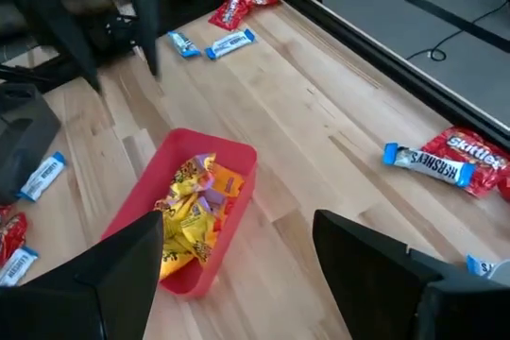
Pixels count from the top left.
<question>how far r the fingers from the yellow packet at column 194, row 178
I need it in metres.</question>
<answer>0.273 metres</answer>
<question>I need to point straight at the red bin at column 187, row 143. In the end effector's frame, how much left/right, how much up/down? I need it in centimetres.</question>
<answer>left: 4.6 centimetres; down: 5.6 centimetres</answer>
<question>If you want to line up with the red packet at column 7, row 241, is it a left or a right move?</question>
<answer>left</answer>
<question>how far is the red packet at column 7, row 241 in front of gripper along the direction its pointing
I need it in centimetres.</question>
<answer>26.3 centimetres</answer>
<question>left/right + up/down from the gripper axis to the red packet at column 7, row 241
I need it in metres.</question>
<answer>left: 0.299 metres; down: 0.185 metres</answer>
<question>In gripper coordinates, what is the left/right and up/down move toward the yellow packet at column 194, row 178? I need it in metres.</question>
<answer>left: 0.035 metres; down: 0.088 metres</answer>
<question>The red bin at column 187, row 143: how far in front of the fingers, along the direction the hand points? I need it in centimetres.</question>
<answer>30.4 centimetres</answer>
